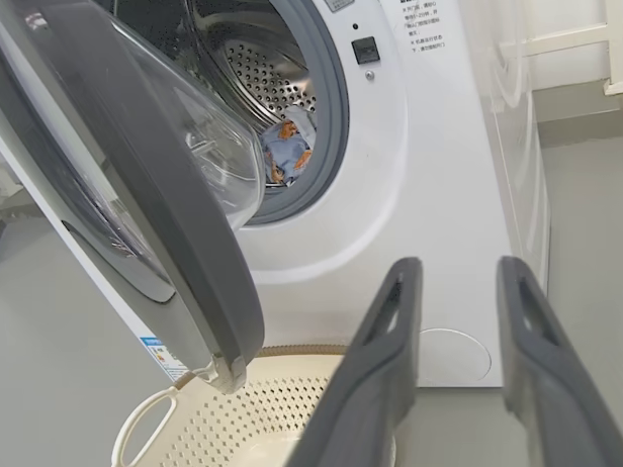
### Judge whether point (40, 244) lies more than 80 centimetres away from the camera.
Yes

### Depth-wise, which is further back, point (50, 69) or point (250, 51)?
point (250, 51)

### I want to know how far point (363, 156) is from the camera. (in centimetres) Round it.
50

### Need to know how much deeper point (100, 450) is than point (331, 35). (in centimetres) Round it.
41

### If you measured straight from point (331, 35) to point (363, 156) with a ruler, what would you get, in centimetres? Round it.
12

### Compute the depth of point (513, 206) in camera coordinates. (in centimetres) Round it.
47

### Between point (250, 51) and point (100, 450), what's the distance, in centimetres? Round it.
65

